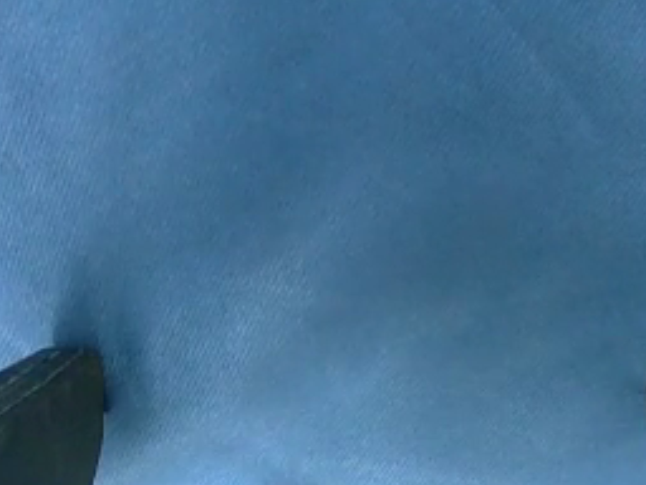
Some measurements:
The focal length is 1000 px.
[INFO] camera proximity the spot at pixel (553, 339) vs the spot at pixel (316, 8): The spot at pixel (316, 8).
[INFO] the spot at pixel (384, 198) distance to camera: 5.5 inches.
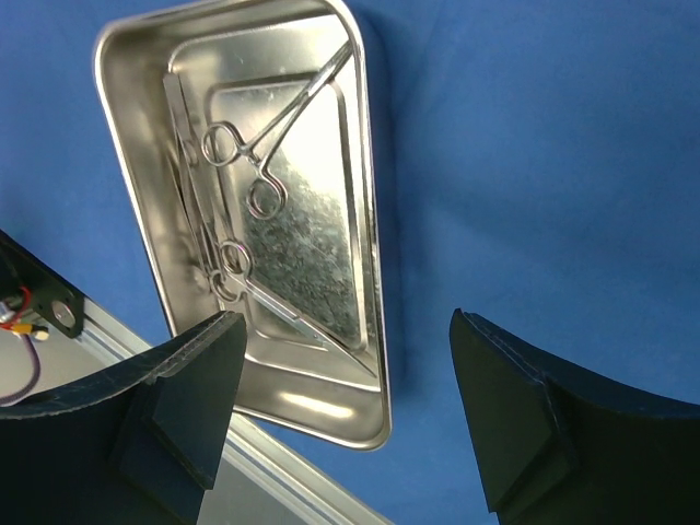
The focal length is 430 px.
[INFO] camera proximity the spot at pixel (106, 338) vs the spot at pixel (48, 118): The spot at pixel (48, 118).
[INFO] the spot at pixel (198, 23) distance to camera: 8.6 inches.
